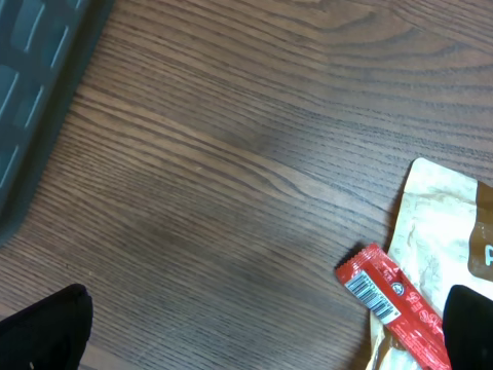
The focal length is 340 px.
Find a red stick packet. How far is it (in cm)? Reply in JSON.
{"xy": [370, 275], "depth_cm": 20.6}
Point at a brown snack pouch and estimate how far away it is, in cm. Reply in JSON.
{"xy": [482, 237], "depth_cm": 20.0}
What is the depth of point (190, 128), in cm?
22.7
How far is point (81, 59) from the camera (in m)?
0.223
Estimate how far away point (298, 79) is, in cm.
22.7
